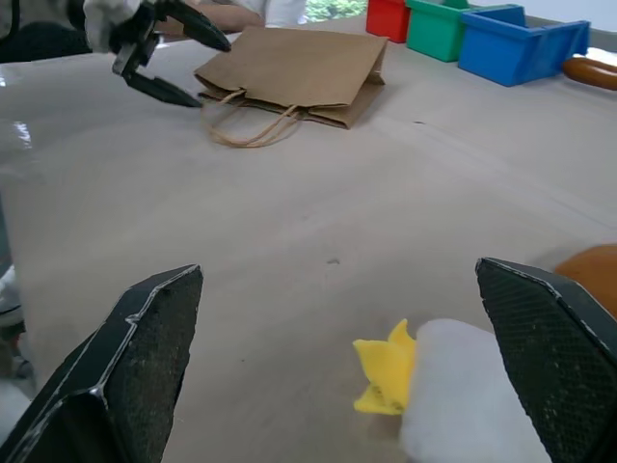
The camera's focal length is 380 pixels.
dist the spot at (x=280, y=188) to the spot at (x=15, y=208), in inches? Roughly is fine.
~8in
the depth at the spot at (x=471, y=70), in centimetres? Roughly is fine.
~55cm
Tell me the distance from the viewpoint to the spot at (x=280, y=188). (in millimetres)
~315mm
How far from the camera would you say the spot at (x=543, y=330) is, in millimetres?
~74mm
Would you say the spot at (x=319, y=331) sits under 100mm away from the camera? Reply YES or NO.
NO
